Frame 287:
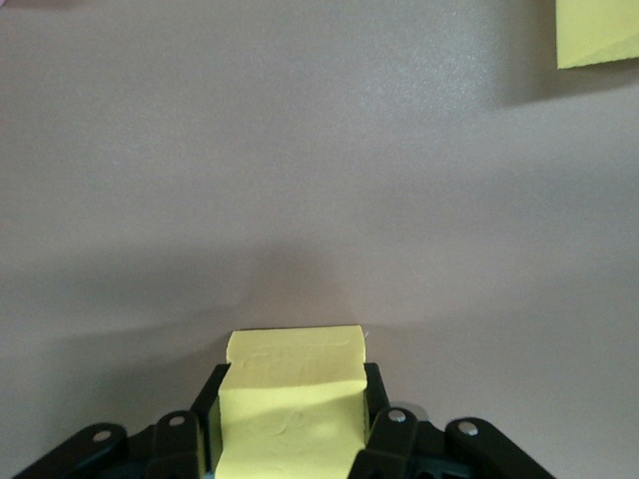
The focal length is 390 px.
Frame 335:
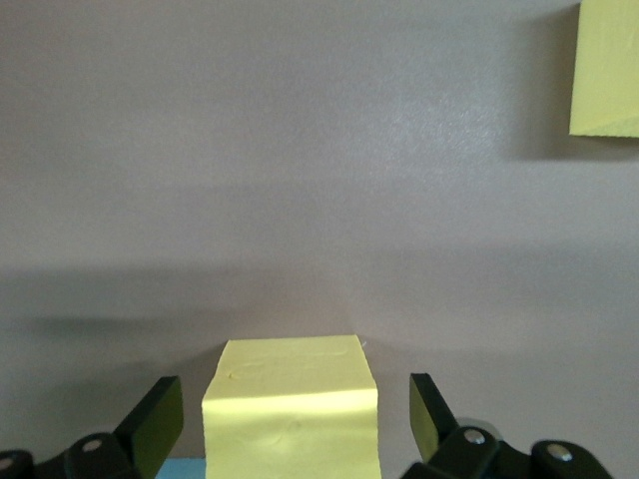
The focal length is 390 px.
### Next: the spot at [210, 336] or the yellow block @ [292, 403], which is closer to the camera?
The yellow block @ [292, 403].

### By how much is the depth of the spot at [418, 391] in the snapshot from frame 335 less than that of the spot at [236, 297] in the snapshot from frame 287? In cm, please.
5.3 cm.

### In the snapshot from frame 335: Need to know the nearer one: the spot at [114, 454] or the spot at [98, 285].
The spot at [114, 454].

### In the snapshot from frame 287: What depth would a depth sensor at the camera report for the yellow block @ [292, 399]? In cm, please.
12.8 cm.

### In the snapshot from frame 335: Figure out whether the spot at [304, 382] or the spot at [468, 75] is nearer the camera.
The spot at [304, 382].

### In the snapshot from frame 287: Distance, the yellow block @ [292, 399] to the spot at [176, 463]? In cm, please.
4.6 cm.

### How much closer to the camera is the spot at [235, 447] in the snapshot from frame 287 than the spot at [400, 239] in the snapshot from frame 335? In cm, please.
5.8 cm.

